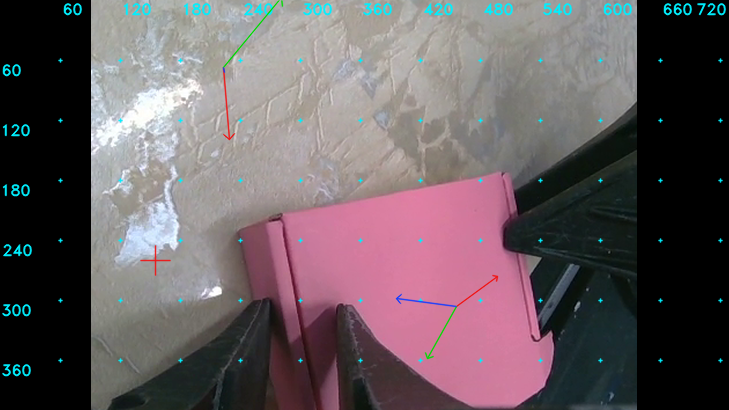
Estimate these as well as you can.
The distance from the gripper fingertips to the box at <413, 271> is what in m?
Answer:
0.047 m
